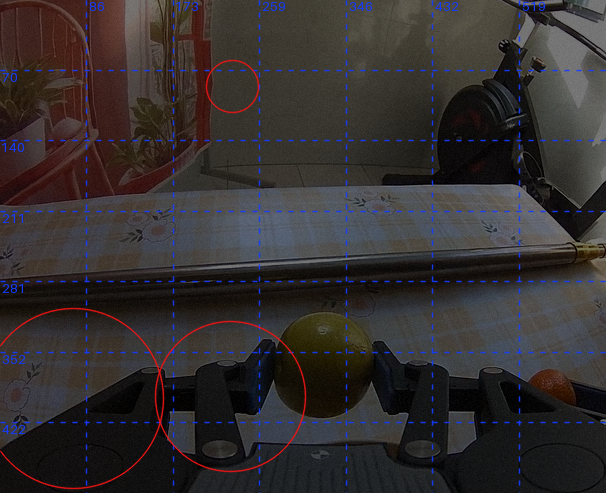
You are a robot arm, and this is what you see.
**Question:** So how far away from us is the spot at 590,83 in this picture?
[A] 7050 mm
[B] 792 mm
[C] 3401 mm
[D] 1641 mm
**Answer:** B

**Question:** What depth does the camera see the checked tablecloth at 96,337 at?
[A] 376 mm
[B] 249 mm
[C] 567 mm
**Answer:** B

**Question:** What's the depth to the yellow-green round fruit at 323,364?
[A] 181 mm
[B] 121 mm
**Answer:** B

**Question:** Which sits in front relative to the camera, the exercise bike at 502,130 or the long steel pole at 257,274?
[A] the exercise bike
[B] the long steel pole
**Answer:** B

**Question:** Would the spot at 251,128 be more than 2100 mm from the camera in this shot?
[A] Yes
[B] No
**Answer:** B

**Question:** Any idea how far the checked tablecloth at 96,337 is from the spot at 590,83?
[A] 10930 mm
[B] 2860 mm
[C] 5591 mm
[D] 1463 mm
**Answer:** D

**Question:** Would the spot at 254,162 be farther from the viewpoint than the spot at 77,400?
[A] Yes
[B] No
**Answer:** A

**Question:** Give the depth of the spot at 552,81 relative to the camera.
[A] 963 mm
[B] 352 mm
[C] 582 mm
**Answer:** A

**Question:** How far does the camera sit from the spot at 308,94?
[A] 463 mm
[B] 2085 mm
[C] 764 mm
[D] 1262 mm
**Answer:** D

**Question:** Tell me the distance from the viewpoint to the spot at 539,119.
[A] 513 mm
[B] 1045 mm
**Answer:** B

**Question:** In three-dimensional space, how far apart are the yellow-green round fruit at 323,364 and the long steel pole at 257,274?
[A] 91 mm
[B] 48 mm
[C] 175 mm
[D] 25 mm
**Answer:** C

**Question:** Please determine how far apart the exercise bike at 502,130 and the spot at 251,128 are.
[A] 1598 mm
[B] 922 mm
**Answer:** B

